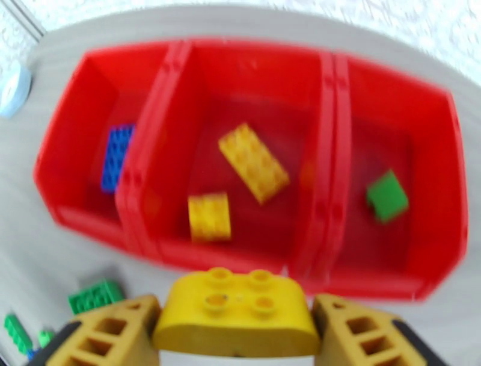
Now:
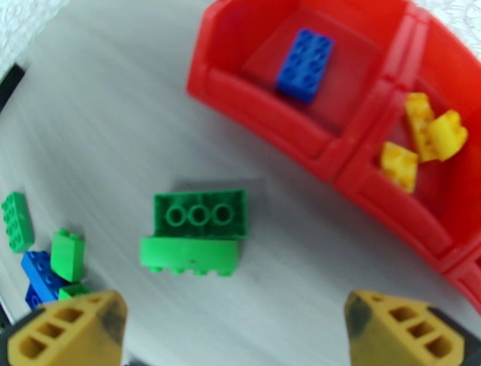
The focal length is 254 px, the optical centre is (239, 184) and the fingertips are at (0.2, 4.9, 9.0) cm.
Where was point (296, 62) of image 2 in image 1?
[112, 164]
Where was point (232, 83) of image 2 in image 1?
[69, 215]
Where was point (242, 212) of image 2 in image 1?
[109, 296]
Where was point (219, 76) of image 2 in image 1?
[64, 210]
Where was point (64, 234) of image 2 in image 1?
[43, 334]
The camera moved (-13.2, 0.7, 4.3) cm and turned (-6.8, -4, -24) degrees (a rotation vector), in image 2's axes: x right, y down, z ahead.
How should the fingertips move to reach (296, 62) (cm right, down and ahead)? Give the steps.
In image 1: (112, 164)
Lens distortion: too large to triangulate
Depth by eye ≈ 17.7 cm
Right of the camera ≈ 4.5 cm
Down from the camera ≈ -9.6 cm
From the fingertips = (right, down, depth) − fingertips = (4.5, -9.6, 17.7) − (0.2, 4.9, 9.0) = (4.3, -14.5, 8.7) cm
Between the fingers? no
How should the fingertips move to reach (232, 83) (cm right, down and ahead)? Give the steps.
In image 1: (69, 215)
Lens distortion: too large to triangulate
Depth by eye ≈ 15.4 cm
Right of the camera ≈ -0.4 cm
Down from the camera ≈ -6.5 cm
From the fingertips = (right, down, depth) − fingertips = (-0.4, -6.5, 15.4) − (0.2, 4.9, 9.0) = (-0.6, -11.4, 6.4) cm
Between the fingers? no
